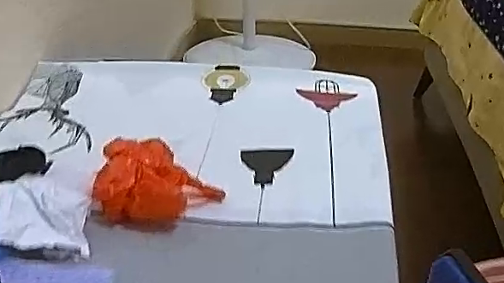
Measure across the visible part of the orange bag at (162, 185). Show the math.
Physical size ≈ 11.9 cm
Opposite edges: (94, 177), (223, 193)
Size in pixels = sqrt((223 - 94)^2 + (193 - 177)^2) = 130 px
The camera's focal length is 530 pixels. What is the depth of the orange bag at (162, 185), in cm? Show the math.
Distance = focal length * physical size / size in pixels = 530 * 11.9 / 130 = 48.5 cm
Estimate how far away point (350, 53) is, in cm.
166.7
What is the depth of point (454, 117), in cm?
98.5
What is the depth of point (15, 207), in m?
0.42
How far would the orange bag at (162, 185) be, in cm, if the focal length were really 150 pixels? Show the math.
Distance = focal length * physical size / size in pixels = 150 * 11.9 / 130 = 13.7 cm
